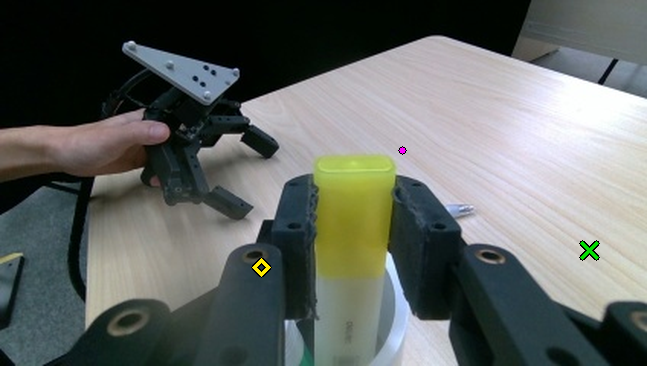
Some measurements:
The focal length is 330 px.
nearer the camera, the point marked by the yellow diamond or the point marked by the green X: the point marked by the yellow diamond
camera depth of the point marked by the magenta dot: 37 cm
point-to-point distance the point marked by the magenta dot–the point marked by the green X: 19 cm
